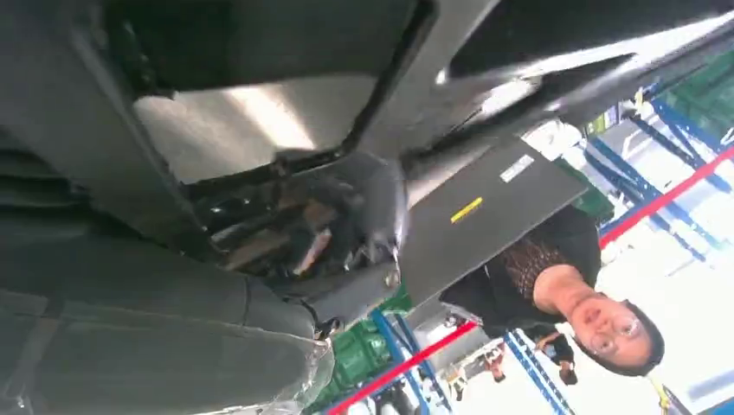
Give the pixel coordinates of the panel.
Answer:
(286, 111)

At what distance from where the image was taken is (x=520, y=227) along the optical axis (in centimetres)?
60.9
